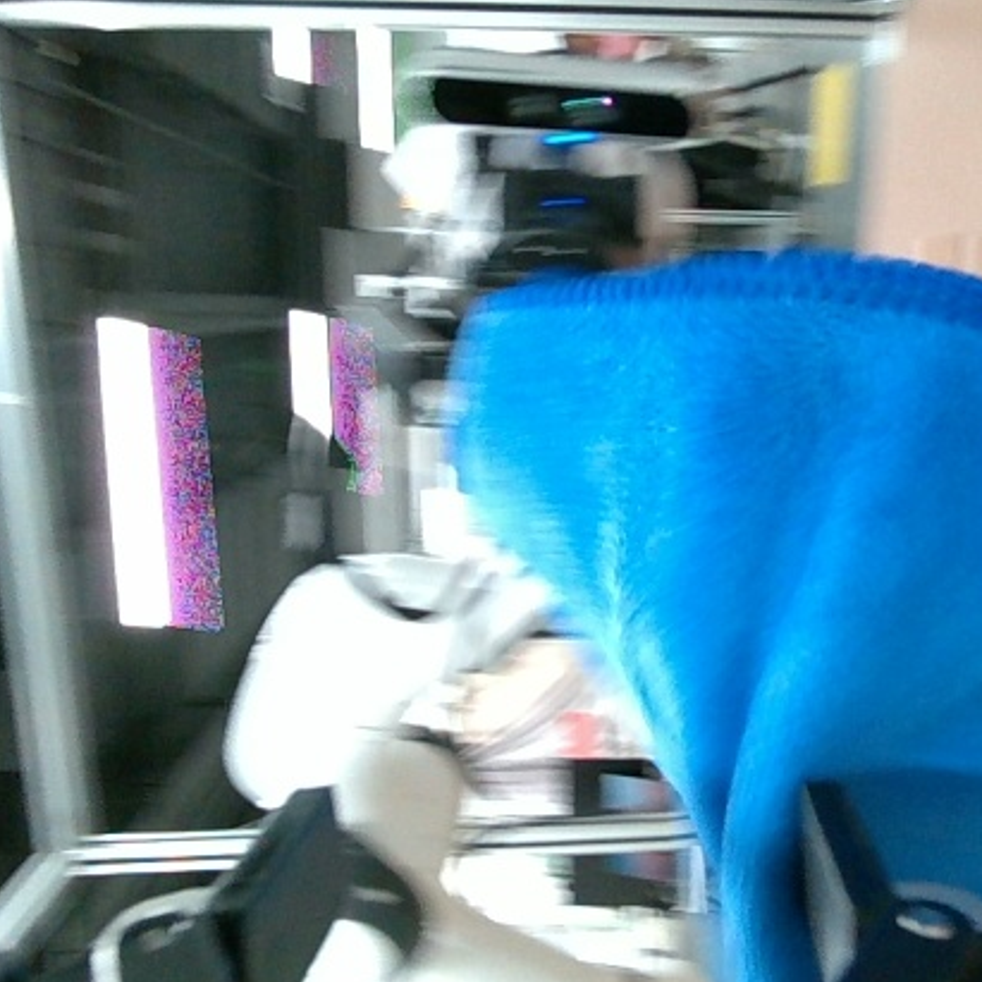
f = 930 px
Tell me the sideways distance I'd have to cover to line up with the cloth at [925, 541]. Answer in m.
Right by 0.057m
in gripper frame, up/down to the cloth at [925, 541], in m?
Up by 0.052m
